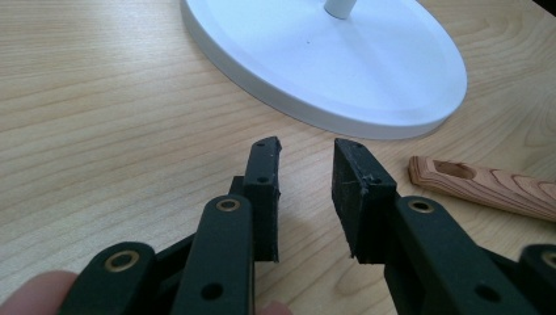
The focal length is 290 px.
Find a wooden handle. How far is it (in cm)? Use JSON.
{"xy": [518, 193], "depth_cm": 14.0}
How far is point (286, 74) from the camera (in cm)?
14.7
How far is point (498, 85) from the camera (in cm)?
23.6
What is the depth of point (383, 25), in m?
0.213
